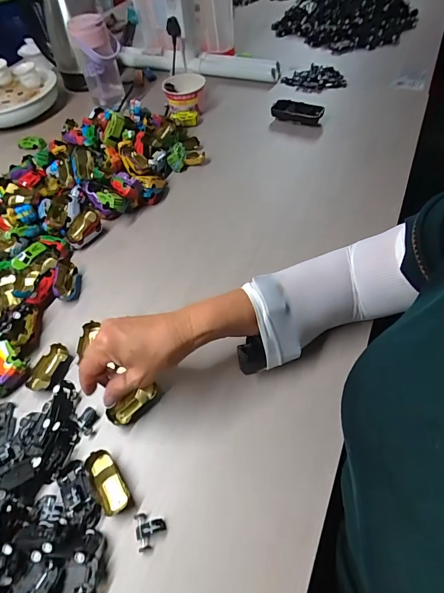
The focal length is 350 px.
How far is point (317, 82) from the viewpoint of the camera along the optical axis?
2.463 ft

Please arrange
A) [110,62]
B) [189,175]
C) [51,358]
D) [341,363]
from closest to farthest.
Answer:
[341,363] < [51,358] < [189,175] < [110,62]

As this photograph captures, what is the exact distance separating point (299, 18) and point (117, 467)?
99.6 cm

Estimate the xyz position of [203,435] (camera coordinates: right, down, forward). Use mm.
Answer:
(-22, 161, 403)

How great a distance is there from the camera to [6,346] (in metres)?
0.452

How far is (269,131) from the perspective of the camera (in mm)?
711

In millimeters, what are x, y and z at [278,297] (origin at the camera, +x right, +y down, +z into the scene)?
(62, 1, 381)

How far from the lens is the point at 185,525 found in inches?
13.85

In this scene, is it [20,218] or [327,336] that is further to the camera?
[20,218]

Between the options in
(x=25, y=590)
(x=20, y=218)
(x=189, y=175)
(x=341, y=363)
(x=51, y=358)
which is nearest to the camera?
(x=25, y=590)

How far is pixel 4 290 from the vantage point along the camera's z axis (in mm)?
528

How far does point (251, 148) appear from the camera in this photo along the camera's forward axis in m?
0.720

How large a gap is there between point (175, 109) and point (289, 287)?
591 mm

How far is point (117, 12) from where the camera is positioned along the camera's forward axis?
1.015m

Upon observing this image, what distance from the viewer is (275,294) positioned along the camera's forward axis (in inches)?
15.07

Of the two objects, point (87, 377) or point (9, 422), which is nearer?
point (87, 377)

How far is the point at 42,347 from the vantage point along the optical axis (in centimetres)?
48.7

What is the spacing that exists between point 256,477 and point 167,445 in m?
0.105

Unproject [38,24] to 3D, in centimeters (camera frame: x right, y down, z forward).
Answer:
(-48.3, -71.5, 91.2)

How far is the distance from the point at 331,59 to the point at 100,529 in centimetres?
95.5

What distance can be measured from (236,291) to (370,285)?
0.142 m

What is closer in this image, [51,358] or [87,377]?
[87,377]

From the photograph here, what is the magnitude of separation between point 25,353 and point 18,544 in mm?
231
